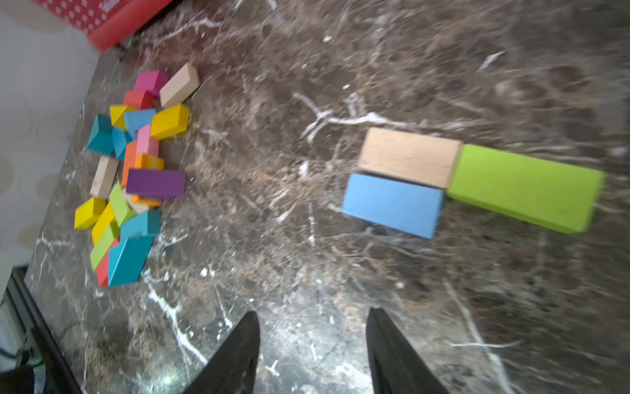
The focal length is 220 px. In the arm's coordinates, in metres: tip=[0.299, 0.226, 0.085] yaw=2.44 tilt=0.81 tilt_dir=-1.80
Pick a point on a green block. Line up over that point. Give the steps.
Green block: pixel (543, 192)
Spot straight below the gripper: (359, 293)
Error right in the image: about 0.103 m
Error up in the image: about 0.057 m
Image right, in the arm's axes = (cos(yaw), sin(yaw)) = (cos(2.44), sin(2.44)) = (-0.764, 0.645)
Image up, in the arm's axes = (-sin(yaw), cos(yaw)) = (-0.645, -0.764)
Move = error right * image right + error up * image up = 0.103 * (-0.764, 0.645) + 0.057 * (-0.645, -0.764) = (-0.115, 0.023) m
Target = tip + move = (0.299, 0.226) + (-0.115, 0.023) = (0.184, 0.249) m
Distance to move = sqrt((-0.115)^2 + 0.023^2) = 0.117 m
Lined up before the move (within 0.02 m)? 0.117 >= 0.02, so no
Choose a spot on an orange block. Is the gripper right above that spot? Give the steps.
Orange block: pixel (130, 151)
Spot straight below the gripper: (359, 293)
Error right in the image: about -0.325 m
Error up in the image: about 0.157 m
Image right, in the arm's axes = (cos(yaw), sin(yaw)) = (cos(2.44), sin(2.44)) = (-0.764, 0.645)
Image up, in the arm's axes = (-sin(yaw), cos(yaw)) = (-0.645, -0.764)
Move = error right * image right + error up * image up = -0.325 * (-0.764, 0.645) + 0.157 * (-0.645, -0.764) = (0.147, -0.330) m
Target = tip + move = (0.299, 0.226) + (0.147, -0.330) = (0.446, -0.104) m
Distance to move = sqrt(0.147^2 + (-0.330)^2) = 0.361 m
Lined up (within 0.02 m)? 0.361 >= 0.02, so no
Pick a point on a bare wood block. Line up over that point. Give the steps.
Bare wood block: pixel (405, 156)
Spot straight below the gripper: (359, 293)
Error right in the image: about 0.038 m
Error up in the image: about 0.086 m
Image right, in the arm's axes = (cos(yaw), sin(yaw)) = (cos(2.44), sin(2.44)) = (-0.764, 0.645)
Image up, in the arm's axes = (-sin(yaw), cos(yaw)) = (-0.645, -0.764)
Move = error right * image right + error up * image up = 0.038 * (-0.764, 0.645) + 0.086 * (-0.645, -0.764) = (-0.085, -0.041) m
Target = tip + move = (0.299, 0.226) + (-0.085, -0.041) = (0.214, 0.185) m
Distance to move = sqrt((-0.085)^2 + (-0.041)^2) = 0.094 m
Lined up before the move (within 0.02 m)? 0.094 >= 0.02, so no
